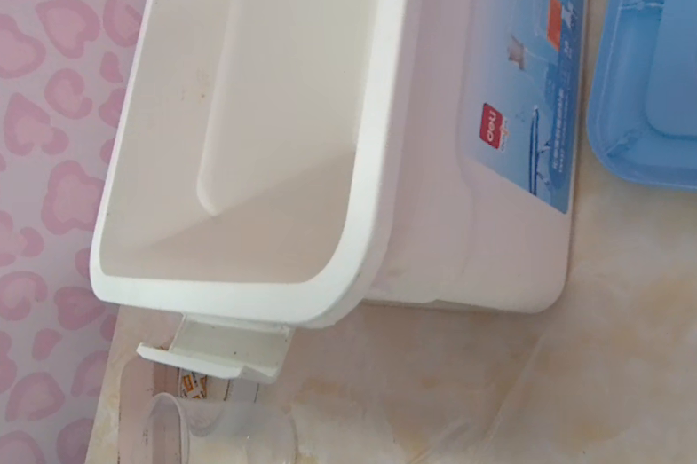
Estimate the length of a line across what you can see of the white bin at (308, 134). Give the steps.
Real size ≈ 26.0 cm
Edges: (145, 14), (581, 47)
Apparent size = √((581 - 145)² + (47 - 14)²) = 437 px
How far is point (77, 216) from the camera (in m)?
0.780
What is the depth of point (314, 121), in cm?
44.6
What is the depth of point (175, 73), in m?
0.375
